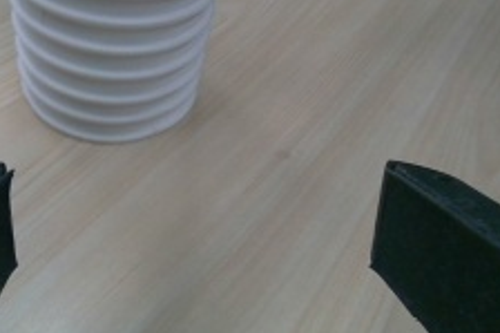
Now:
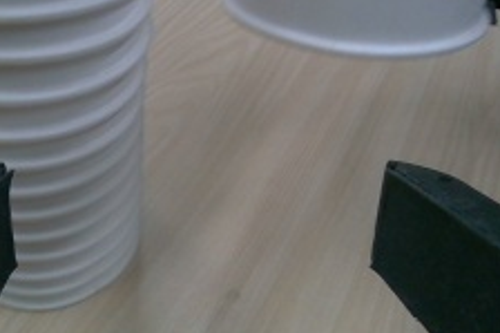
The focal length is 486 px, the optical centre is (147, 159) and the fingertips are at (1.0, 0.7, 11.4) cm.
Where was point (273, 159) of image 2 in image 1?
[328, 52]
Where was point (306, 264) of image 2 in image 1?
[354, 140]
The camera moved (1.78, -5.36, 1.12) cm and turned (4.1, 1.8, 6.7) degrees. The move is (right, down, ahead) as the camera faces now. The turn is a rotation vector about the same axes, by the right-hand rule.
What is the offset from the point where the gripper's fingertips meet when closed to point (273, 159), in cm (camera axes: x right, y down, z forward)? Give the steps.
In image 1: (328, 52)
Lens distortion: small
Without the rotation = (328, 52) rotated by (-4.1, -1.8, -6.7) degrees = (297, 70)
Parallax in y = 70 - 159 = -89 px
Pixels from centre = 70 - 159 = -89 px
Depth = (focal length * move down - pixels from centre * move ahead) / parallax = (486 * (-5.36) - (-89) * 1.12) / (-89) = (-2604.96 - (-99.68)) / (-89) = -2505.28 / (-89) = 28.1 cm
Right of the camera = (x - centre x) * depth / focal length = (273 - 147) * 28.1 / 486 = 7.3 cm
Down from the camera = (y - centre y) * depth / focal length = (159 - 159) * 28.1 / 486 = 0.0 cm
From the fingertips = (right, down, depth) - fingertips = (7.3, 0.0, 28.1) - (1.0, 0.7, 11.4) = (6.3, -0.7, 16.7) cm
Would the fingertips close on that exact spot? no
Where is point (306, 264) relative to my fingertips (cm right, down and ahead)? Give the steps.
In image 1: (354, 140)
Lens distortion: small
Without the rotation = (354, 140) rotated by (-4.1, -1.8, -6.7) degrees = (334, 152)
Parallax in y = 152 - 264 = -112 px
Pixels from centre = 152 - 159 = -7 px
Depth = (focal length * move down - pixels from centre * move ahead) / parallax = (486 * (-5.36) - (-7) * 1.12) / (-112) = (-2604.96 - (-7.84)) / (-112) = -2597.12 / (-112) = 23.2 cm
Right of the camera = (x - centre x) * depth / focal length = (306 - 147) * 23.2 / 486 = 7.6 cm
Down from the camera = (y - centre y) * depth / focal length = (264 - 159) * 23.2 / 486 = 5.0 cm
From the fingertips = (right, down, depth) - fingertips = (7.6, 5.0, 23.2) - (1.0, 0.7, 11.4) = (6.6, 4.3, 11.8) cm
Would the fingertips close on that exact spot? no
